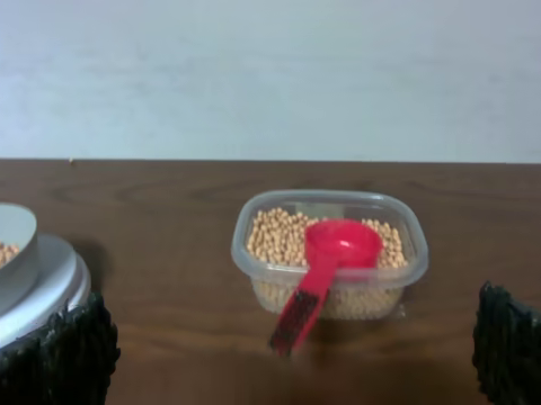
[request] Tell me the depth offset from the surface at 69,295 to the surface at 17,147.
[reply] 28 centimetres
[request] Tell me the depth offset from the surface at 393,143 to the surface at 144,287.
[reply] -20 centimetres
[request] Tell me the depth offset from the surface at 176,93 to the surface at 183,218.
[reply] -8 centimetres
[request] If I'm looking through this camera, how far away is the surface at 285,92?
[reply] 53 centimetres
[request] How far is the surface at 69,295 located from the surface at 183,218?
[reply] 17 centimetres
